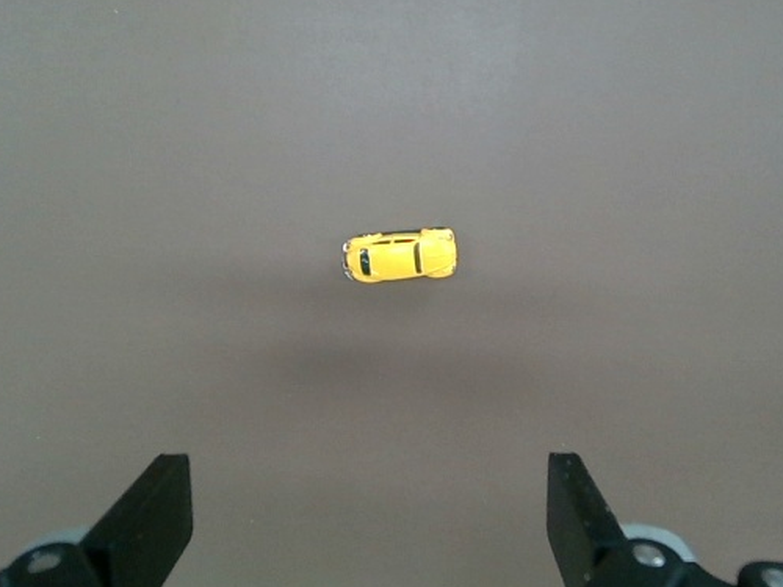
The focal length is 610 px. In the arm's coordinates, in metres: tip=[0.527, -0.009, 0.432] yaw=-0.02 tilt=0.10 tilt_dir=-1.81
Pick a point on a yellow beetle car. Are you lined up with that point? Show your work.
Yellow beetle car: pixel (401, 254)
Where the gripper would land: (407, 219)
Error right in the picture: about -0.005 m
Error up in the picture: about -0.028 m
Picture right, in the arm's axes = (cos(yaw), sin(yaw)) = (cos(-0.02), sin(-0.02)) = (1.000, -0.020)
Picture up, in the arm's axes = (-sin(yaw), cos(yaw)) = (0.020, 1.000)
Move = error right * picture right + error up * picture up = -0.005 * (1.000, -0.020) + (-0.028) * (0.020, 1.000) = (-0.006, -0.028) m
Target = tip + move = (0.527, -0.009) + (-0.006, -0.028) = (0.521, -0.037) m
Distance to move = sqrt((-0.006)^2 + (-0.028)^2) = 0.029 m
Lined up (within 0.02 m)? 0.029 >= 0.02, so no
